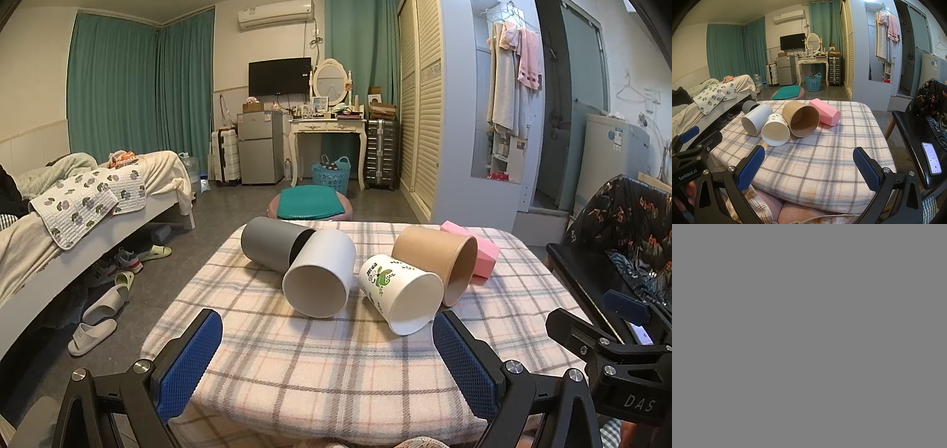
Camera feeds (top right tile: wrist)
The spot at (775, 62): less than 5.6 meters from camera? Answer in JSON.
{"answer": true}
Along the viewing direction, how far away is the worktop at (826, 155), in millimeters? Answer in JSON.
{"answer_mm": 227}
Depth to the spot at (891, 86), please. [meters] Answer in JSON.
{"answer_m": 1.107}
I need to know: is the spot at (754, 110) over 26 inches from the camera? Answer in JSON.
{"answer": false}
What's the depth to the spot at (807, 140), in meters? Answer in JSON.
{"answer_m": 0.274}
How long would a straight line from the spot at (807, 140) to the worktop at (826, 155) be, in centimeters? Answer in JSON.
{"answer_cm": 6.8}
